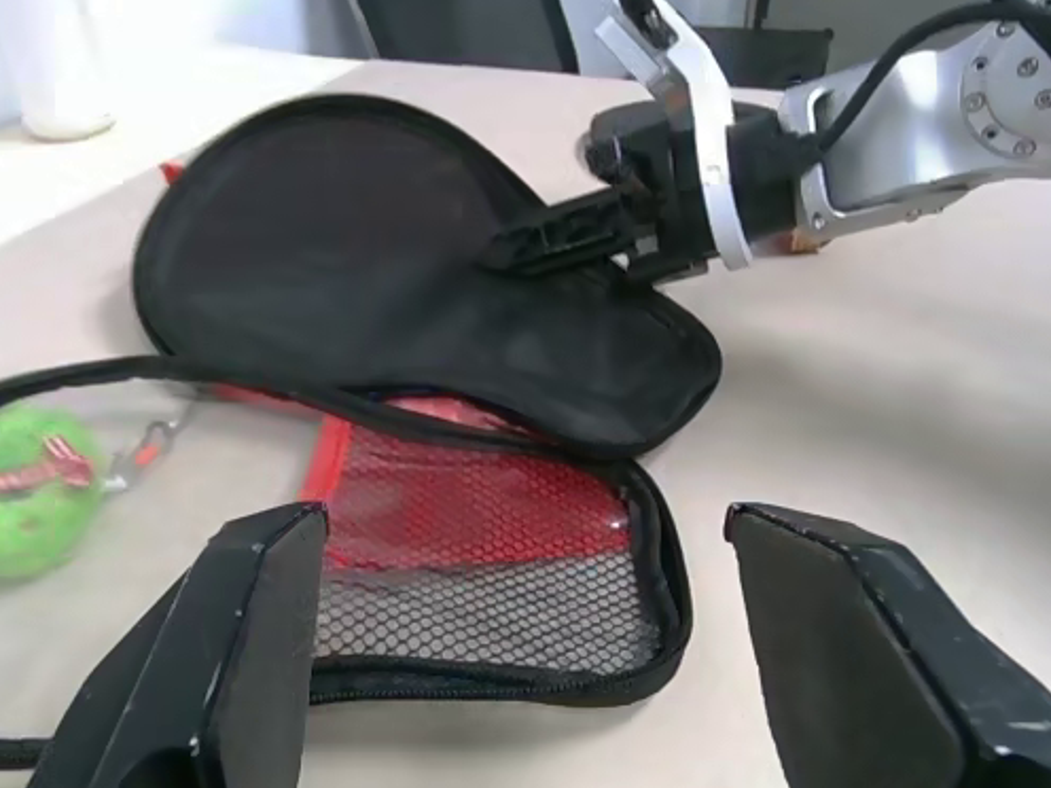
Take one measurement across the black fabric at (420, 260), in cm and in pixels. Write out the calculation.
Actual span ≈ 26.4 cm
Endpoints: (161, 201), (702, 326)
Span in pixels = √((702 − 161)² + (326 − 201)²) = 555 px
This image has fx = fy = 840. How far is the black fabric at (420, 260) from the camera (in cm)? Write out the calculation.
Distance from the camera = focal length × actual span / span in pixels = 840 × 26.4 / 555 = 40.0 cm
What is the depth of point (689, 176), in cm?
31.6
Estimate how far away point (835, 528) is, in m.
0.085
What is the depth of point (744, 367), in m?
0.357
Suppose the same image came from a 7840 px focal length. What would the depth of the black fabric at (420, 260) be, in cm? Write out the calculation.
Distance from the camera = focal length × actual span / span in pixels = 7840 × 26.4 / 555 = 372.9 cm
